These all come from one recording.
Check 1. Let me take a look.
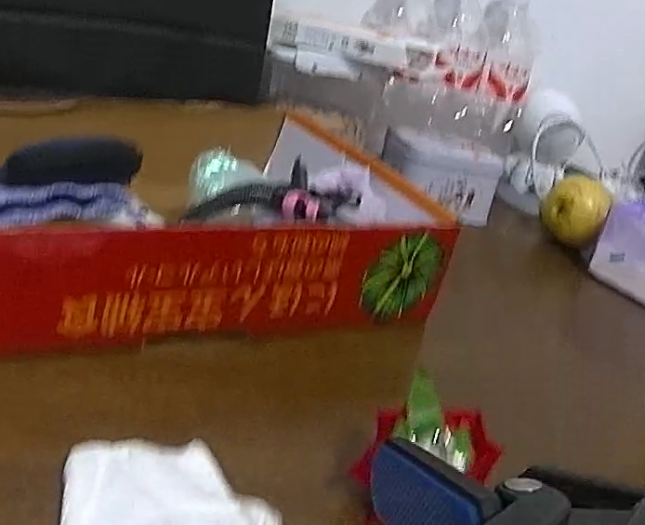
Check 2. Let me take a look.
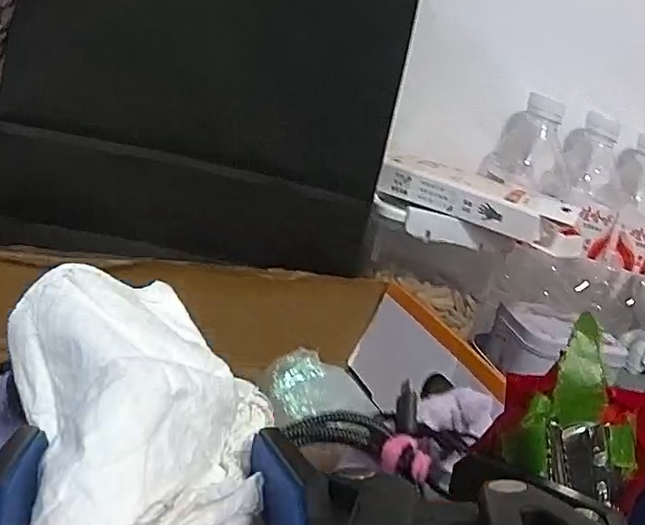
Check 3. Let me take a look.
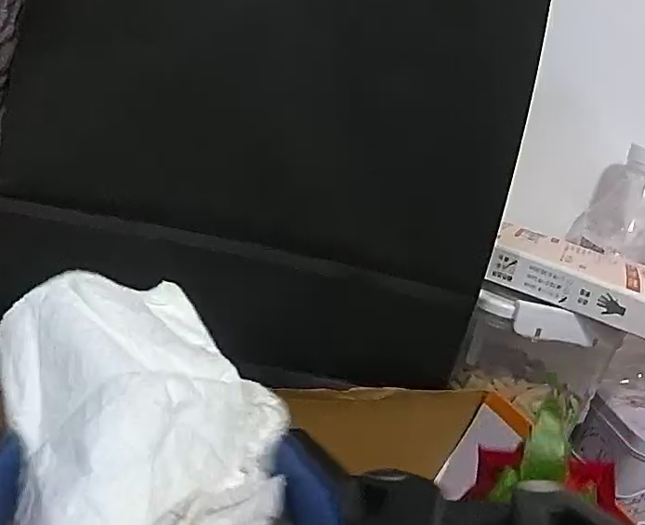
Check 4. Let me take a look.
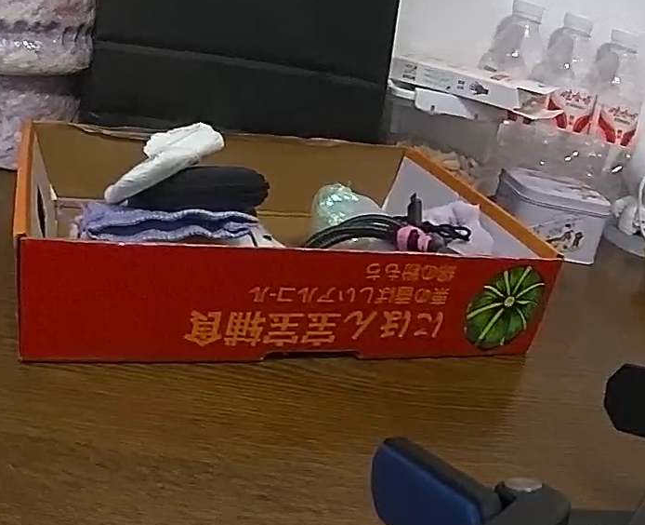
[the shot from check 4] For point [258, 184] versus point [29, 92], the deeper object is point [29, 92].
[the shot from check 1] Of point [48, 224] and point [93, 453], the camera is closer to point [93, 453].
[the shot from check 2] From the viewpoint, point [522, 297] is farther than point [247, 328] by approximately 4.8 inches.
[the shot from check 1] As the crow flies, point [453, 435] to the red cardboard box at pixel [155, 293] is 6.1 inches.
